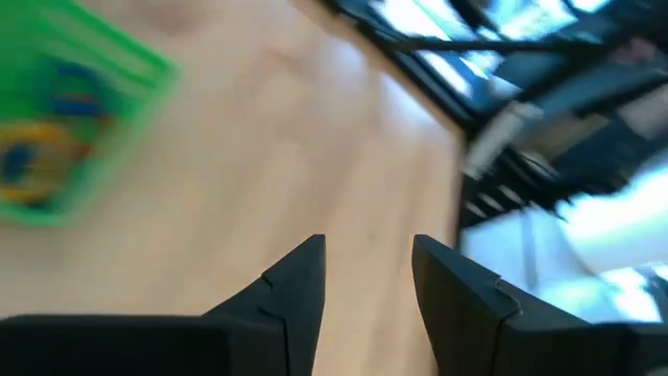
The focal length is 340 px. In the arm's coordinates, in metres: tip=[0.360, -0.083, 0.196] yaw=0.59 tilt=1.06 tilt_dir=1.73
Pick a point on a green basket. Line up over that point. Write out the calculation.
Green basket: pixel (49, 29)
Spot straight below the gripper: (188, 336)
Offset right in the image ≈ -0.155 m
Offset up in the image ≈ 0.196 m
Image right, in the arm's axes = (cos(yaw), sin(yaw)) = (cos(0.59), sin(0.59)) = (0.831, 0.556)
Image up, in the arm's axes = (-sin(yaw), cos(yaw)) = (-0.556, 0.831)
Move = offset right × image right + offset up × image up = -0.155 × (0.831, 0.556) + 0.196 × (-0.556, 0.831) = (-0.238, 0.077) m
Goal = tip + move = (0.360, -0.083) + (-0.238, 0.077) = (0.122, -0.006) m
Distance to move = √((-0.238)² + 0.077²) = 0.250 m
Lined up before moving (within 0.02 m)? 0.250 ≥ 0.02, so no
